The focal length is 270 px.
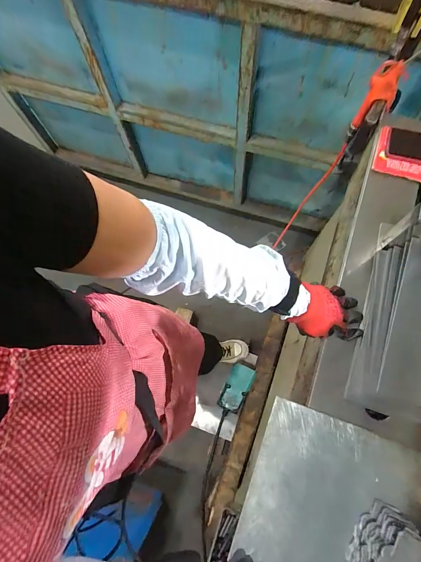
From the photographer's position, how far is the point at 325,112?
3.322ft

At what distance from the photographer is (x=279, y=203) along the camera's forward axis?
154.5 cm

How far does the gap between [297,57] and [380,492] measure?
1.111 m

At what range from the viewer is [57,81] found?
4.242ft

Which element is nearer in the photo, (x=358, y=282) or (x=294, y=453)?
(x=294, y=453)

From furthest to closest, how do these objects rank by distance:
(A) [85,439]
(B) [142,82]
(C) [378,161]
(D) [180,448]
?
1. (D) [180,448]
2. (B) [142,82]
3. (C) [378,161]
4. (A) [85,439]

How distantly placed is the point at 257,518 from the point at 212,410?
0.839m

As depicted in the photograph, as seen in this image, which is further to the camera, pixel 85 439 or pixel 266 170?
pixel 266 170

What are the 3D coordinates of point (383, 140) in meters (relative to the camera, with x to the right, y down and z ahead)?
(0.367, -0.288, 0.608)

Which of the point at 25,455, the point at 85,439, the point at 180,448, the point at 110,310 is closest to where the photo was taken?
the point at 25,455

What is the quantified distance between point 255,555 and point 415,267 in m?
0.523

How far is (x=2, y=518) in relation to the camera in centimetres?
13.8

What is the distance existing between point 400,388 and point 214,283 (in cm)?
38.5

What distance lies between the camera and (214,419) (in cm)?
117.1

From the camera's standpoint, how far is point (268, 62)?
3.116 ft

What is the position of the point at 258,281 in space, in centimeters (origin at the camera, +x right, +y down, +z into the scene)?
(6.2, 0.5, 35.4)

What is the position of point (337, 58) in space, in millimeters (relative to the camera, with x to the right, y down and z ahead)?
(365, -618, 848)

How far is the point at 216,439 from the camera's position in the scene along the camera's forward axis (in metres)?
1.182

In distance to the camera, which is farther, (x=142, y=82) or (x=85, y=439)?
(x=142, y=82)

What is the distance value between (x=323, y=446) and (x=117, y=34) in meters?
1.314

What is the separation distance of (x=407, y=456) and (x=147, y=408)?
1.369 ft

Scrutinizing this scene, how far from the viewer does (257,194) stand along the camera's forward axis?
5.118 ft

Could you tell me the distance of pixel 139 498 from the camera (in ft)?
3.585
